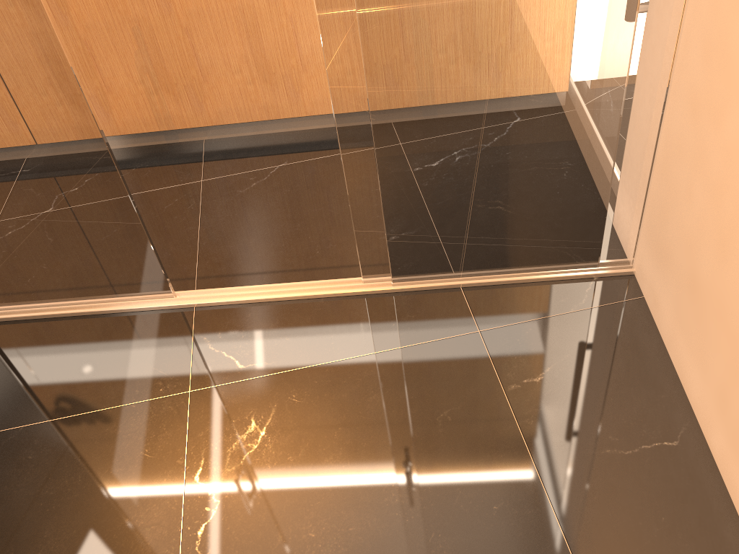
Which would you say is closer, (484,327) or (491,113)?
(491,113)

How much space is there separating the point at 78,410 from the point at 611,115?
195cm

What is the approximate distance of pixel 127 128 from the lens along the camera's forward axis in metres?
3.36

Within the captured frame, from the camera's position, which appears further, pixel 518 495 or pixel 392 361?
pixel 392 361

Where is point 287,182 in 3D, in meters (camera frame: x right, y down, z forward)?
(-0.39, -0.45, 3.04)

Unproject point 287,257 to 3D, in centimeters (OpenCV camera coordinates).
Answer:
(-34, -8, 262)

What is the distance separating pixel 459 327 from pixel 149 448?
1.08 metres

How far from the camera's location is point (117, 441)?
2.03m

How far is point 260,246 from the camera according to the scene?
2.69 m

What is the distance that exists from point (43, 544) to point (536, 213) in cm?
180

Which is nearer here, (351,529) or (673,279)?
(351,529)

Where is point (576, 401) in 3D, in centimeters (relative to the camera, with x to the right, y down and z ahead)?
(63, 38, 193)

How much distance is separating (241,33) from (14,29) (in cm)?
136

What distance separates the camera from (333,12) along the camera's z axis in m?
1.75

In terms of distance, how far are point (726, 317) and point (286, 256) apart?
1.61 m

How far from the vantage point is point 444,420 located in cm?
194

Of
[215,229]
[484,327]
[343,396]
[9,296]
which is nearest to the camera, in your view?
[343,396]

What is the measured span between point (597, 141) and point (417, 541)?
1.28 m

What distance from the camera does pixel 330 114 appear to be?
11.0 feet

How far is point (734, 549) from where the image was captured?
1.56m

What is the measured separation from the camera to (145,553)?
5.71 feet

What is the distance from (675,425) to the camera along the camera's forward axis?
6.02 ft

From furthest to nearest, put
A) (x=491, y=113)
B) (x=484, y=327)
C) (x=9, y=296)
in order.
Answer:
(x=9, y=296), (x=484, y=327), (x=491, y=113)
